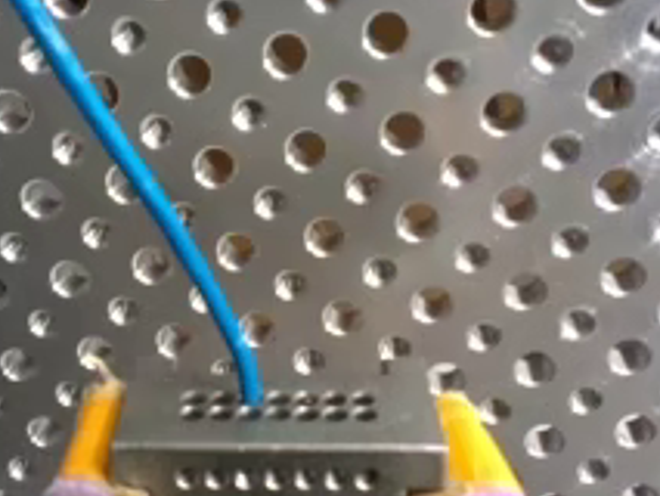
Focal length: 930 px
connector in frame = yes
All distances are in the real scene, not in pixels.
pixel (x=543, y=429) to pixel (x=463, y=221) straight line = 2.3in
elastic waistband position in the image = not visible
range pixel (x=320, y=296) to pixel (x=255, y=125) = 1.6in
